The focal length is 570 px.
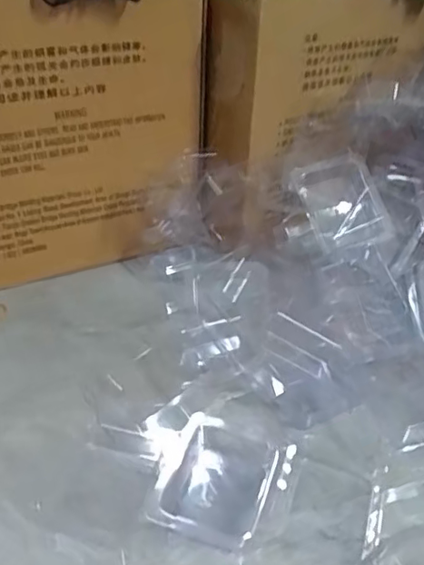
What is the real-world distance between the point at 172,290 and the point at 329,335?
17.5 centimetres

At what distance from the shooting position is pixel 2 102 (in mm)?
488

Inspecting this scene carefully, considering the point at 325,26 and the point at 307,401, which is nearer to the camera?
the point at 307,401

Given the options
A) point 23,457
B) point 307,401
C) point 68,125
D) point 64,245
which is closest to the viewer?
point 23,457

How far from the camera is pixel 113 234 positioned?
23.97 inches

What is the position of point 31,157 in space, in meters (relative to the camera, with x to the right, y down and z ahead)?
(-0.168, -0.117, 0.527)

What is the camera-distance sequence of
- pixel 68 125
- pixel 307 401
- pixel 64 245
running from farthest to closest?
pixel 64 245 > pixel 68 125 > pixel 307 401

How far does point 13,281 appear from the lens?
0.584 meters

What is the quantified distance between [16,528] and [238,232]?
1.160 feet

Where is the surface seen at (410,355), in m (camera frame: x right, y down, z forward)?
(0.168, 0.061, 0.480)

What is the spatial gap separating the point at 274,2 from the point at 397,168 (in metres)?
0.207

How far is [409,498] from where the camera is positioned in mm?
388

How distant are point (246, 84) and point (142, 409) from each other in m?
0.326

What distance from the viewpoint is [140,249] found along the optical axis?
0.630 metres

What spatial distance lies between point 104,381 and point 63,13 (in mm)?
310

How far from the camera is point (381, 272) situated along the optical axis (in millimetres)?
521

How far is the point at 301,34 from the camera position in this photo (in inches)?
21.42

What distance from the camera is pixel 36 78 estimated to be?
19.36 inches

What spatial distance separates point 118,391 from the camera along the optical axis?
462 millimetres

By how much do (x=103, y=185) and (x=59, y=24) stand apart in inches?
6.15

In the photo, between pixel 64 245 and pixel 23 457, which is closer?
pixel 23 457

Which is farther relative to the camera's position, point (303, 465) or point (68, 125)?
point (68, 125)

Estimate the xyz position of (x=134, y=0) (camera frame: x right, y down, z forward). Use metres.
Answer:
(-0.066, -0.242, 0.485)
